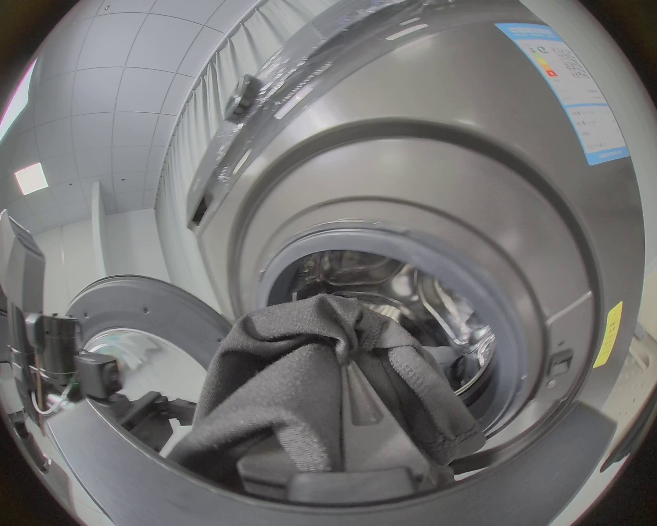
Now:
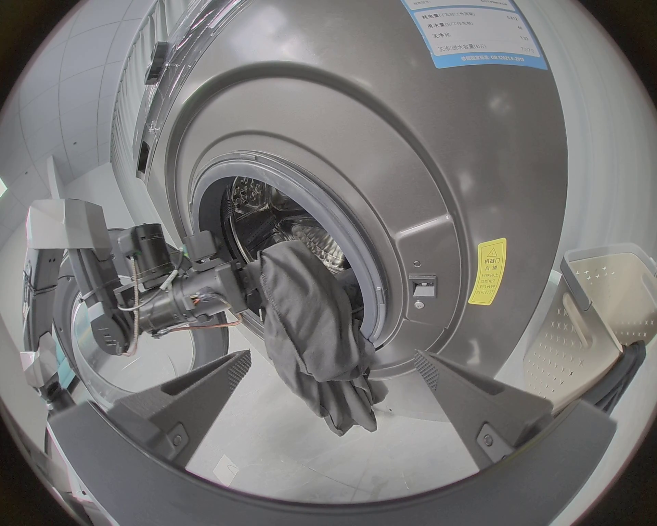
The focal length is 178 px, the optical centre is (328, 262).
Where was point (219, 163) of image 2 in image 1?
[333, 231]
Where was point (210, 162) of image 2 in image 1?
[314, 228]
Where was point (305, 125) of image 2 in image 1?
[476, 201]
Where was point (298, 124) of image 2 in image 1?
[467, 199]
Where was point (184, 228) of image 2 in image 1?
[240, 299]
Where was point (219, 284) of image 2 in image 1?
moved
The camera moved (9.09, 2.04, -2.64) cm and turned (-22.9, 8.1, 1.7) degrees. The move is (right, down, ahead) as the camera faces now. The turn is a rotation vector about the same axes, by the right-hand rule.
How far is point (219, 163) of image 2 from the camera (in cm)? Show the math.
In image 1: (333, 231)
Lens distortion: too large to triangulate
Depth ≈ 14.6 cm
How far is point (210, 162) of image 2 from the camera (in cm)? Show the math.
In image 1: (314, 228)
Lens distortion: too large to triangulate
Depth ≈ 15.1 cm
